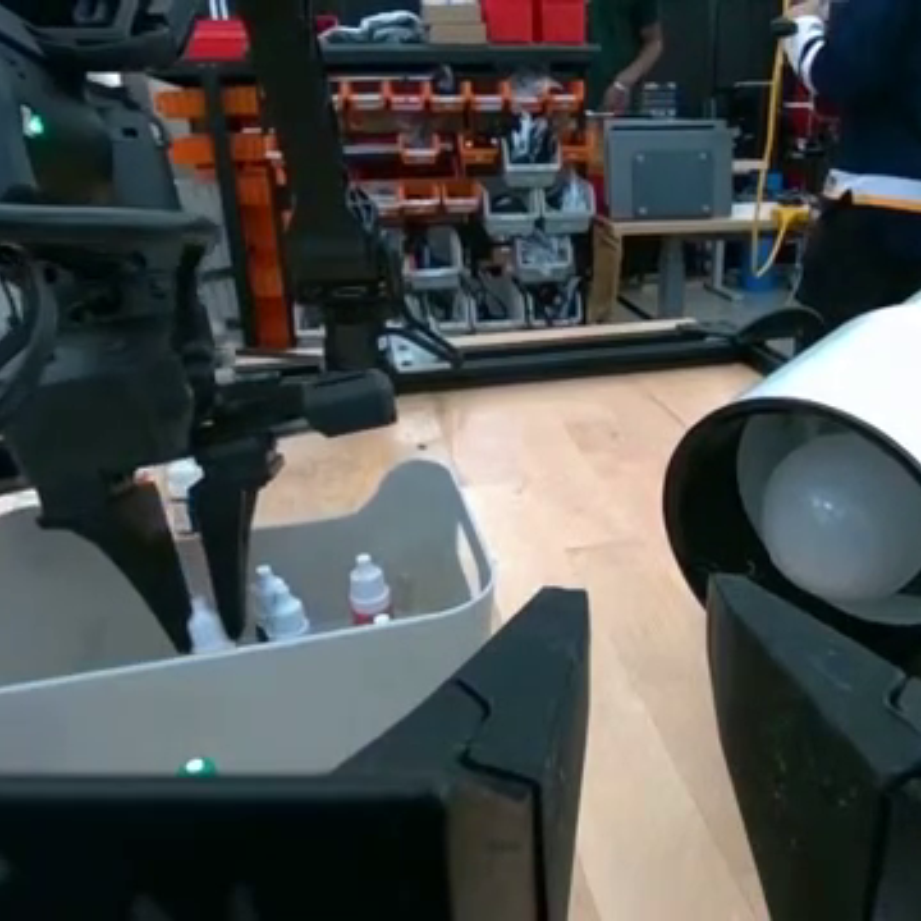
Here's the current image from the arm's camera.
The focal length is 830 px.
left shift needed to align gripper with the white cylindrical lamp at pixel (909,461)? True or false? False.
How far forward along the tool axis does the white cylindrical lamp at pixel (909,461) sit relative to the gripper's fingertips? Give it in centimetres. Something like 11.0 cm.
